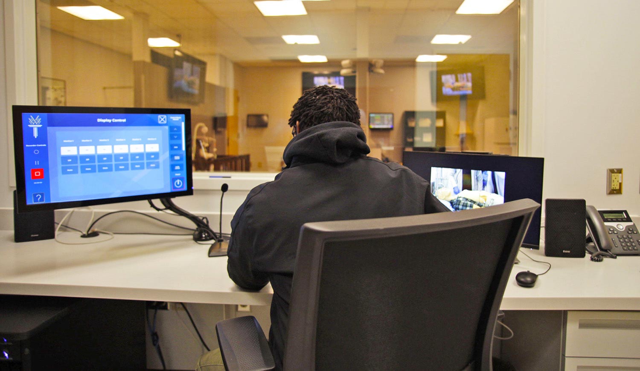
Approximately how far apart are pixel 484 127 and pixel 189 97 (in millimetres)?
3755

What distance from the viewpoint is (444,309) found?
25.8 inches

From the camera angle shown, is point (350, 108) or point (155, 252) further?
point (155, 252)

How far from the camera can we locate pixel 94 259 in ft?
4.45

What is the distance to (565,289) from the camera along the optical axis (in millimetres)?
1106

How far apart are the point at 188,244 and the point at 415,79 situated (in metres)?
4.29

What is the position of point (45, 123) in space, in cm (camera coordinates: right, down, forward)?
(-87, -20, 127)

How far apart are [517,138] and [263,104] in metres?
5.19

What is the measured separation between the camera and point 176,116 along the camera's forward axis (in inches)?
59.6

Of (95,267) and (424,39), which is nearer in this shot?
(95,267)

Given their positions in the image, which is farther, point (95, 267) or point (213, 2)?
point (213, 2)

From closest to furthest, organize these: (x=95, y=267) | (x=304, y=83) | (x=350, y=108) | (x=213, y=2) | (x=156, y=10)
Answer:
1. (x=350, y=108)
2. (x=95, y=267)
3. (x=156, y=10)
4. (x=213, y=2)
5. (x=304, y=83)

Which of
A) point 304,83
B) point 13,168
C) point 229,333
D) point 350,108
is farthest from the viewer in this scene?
point 304,83

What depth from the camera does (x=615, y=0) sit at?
1.64 meters

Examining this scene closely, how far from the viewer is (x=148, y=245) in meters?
1.56

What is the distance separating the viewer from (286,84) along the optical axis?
6266mm

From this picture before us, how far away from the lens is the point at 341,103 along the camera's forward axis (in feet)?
3.29

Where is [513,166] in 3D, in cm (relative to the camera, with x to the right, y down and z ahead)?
(64, -6, 133)

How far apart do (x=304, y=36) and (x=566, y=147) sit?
155 inches

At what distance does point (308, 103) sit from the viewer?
3.35ft

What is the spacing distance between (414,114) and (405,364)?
4.87m

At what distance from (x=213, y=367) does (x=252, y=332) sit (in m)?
0.35

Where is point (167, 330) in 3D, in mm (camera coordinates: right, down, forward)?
(-714, 678, 1878)
